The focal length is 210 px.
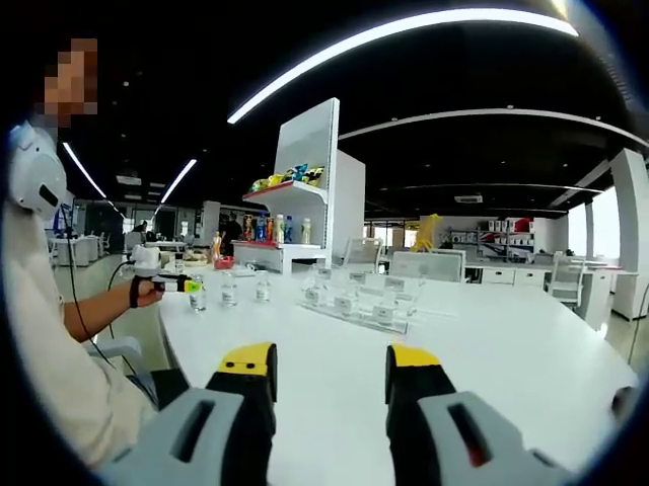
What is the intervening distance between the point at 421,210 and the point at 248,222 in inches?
200.89

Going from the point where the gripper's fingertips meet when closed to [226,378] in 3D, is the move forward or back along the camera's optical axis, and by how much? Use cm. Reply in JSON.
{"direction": "back", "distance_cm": 6.0}

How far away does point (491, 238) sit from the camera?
5211 millimetres

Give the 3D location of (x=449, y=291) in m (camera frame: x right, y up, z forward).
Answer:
(0.527, -0.211, 0.842)

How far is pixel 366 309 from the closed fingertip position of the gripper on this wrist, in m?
0.376

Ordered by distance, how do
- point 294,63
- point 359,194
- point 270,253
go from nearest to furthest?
point 270,253, point 294,63, point 359,194

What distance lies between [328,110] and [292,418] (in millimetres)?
1768

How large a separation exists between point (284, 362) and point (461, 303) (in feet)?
2.052

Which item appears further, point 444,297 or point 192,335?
point 444,297

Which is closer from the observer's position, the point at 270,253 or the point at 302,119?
the point at 270,253

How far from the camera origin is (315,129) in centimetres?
151.3

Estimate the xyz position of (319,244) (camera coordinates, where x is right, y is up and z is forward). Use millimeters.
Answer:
(-80, -3, 1425)

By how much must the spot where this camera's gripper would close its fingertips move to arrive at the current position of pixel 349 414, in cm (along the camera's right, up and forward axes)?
(0.8, -13.5, 5.4)

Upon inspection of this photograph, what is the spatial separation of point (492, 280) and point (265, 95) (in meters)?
3.232

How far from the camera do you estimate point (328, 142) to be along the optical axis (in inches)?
55.91

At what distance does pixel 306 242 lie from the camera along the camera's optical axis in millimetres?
1412

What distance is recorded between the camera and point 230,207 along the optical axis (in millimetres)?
5571

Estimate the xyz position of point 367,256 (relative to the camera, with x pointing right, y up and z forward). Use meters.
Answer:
(0.398, -0.141, 2.382)

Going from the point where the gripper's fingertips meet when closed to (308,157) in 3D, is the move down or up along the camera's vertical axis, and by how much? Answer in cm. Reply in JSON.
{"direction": "up", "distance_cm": 72.5}

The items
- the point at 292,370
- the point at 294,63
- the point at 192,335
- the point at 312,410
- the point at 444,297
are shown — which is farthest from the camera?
the point at 294,63

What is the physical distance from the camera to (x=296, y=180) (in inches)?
50.55

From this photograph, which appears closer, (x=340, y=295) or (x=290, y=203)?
(x=340, y=295)

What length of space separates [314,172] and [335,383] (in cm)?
134.7

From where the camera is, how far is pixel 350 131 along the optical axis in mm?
3180

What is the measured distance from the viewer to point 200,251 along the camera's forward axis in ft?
4.224

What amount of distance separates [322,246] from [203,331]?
109.0cm

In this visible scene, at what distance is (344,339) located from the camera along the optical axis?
395 mm
